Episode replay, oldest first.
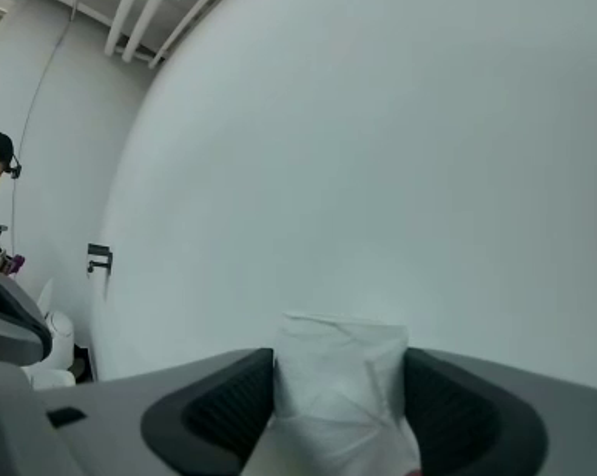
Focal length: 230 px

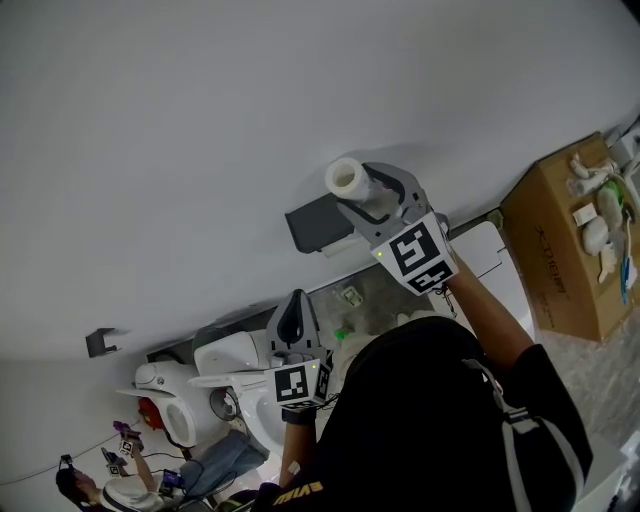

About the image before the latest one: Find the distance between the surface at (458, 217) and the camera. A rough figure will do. 11 cm.
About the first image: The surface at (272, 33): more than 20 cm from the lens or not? Yes.
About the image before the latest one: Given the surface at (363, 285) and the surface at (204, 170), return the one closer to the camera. The surface at (363, 285).
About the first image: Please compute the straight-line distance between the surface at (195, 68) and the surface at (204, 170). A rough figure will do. 56 cm.
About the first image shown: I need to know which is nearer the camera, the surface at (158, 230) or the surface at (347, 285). The surface at (347, 285).
